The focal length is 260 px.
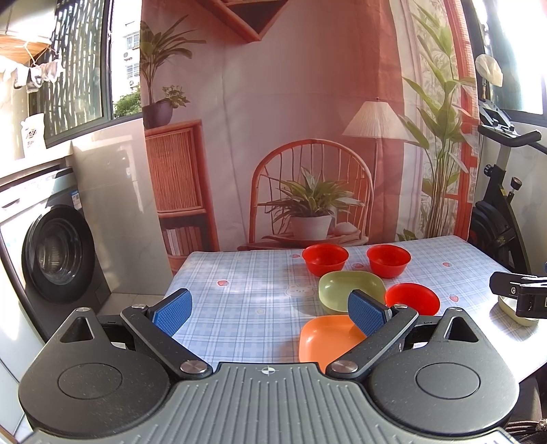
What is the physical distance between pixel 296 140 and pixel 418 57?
55.4cm

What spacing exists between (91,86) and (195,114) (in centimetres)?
110.3

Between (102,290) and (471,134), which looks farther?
(102,290)

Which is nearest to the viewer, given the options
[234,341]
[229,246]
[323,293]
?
[234,341]

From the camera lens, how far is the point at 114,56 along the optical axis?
1.021 m

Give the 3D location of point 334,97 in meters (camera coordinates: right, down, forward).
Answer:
(0.203, -0.411, 0.695)

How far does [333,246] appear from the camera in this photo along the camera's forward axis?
67.0 centimetres

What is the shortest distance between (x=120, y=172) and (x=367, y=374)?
1.386m

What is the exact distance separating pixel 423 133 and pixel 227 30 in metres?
0.736

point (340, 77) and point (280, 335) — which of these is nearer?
point (280, 335)

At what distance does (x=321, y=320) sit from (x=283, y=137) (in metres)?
0.547

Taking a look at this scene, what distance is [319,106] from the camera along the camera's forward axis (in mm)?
709

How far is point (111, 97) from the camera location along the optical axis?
1.109 metres

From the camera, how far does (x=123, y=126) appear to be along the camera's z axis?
1.059 metres

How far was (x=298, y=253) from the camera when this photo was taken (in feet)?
2.462

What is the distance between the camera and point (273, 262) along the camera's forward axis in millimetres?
713

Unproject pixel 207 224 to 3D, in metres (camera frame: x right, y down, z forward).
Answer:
(-0.207, -0.021, 0.855)

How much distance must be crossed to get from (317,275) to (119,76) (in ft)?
4.790

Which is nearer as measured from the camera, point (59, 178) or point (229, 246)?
point (229, 246)

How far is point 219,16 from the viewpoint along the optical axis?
58.5cm

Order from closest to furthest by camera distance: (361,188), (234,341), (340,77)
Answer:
(234,341) < (340,77) < (361,188)

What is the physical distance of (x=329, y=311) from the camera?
48.0cm

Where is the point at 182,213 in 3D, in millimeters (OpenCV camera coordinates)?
(-293, -59, 837)
